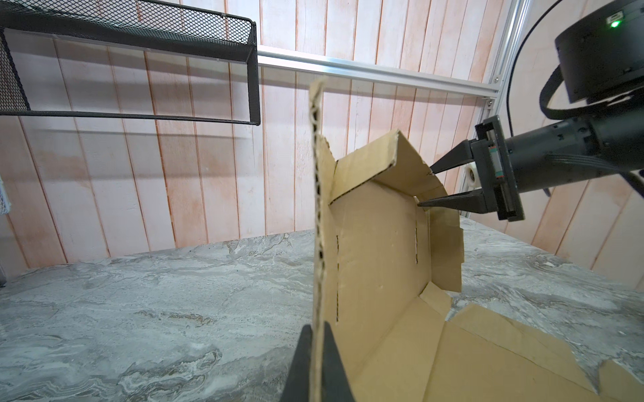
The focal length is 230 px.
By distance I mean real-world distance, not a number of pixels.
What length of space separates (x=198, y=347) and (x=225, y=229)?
11.16 inches

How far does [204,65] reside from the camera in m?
0.438

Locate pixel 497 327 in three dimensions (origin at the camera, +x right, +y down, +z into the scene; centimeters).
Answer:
(27.2, 16.8, 33.6)

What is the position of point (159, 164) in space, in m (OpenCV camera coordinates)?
(-0.315, -0.081, 0.457)

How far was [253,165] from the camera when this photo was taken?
52.8 cm

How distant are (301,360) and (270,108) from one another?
1.683 feet

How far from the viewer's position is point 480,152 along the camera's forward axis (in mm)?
232

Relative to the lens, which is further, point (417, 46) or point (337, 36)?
point (417, 46)

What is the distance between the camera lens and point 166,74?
1.380 feet

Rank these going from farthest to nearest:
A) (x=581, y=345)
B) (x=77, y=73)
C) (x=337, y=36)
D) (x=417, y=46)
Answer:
(x=417, y=46) → (x=337, y=36) → (x=77, y=73) → (x=581, y=345)

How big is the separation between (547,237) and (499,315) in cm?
44.7

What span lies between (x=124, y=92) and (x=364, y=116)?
0.511m

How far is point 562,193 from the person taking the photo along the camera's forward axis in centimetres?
59.2

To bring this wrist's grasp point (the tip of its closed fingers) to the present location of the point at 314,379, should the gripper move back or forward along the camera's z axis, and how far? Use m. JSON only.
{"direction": "back", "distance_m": 0.028}

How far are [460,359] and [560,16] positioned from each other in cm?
82.9

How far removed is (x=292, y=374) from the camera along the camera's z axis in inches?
2.66

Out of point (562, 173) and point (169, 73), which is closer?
point (562, 173)

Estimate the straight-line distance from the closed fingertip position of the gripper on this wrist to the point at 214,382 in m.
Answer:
0.238

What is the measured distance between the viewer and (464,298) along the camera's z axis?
0.402m

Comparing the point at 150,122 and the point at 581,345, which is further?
the point at 150,122

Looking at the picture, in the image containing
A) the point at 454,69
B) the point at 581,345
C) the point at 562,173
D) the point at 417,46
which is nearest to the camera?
the point at 562,173

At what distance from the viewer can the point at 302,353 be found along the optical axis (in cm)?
7.6

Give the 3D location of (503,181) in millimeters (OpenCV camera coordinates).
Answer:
(187, -24, 224)

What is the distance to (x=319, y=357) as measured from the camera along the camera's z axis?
0.245ft

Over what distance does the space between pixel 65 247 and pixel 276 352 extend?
1.531 ft

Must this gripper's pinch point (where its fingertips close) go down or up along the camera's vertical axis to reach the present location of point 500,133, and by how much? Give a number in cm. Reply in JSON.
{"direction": "up", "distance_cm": 11.8}

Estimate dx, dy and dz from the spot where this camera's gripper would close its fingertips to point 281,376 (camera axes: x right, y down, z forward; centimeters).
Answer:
(-3.9, 13.5, 17.0)
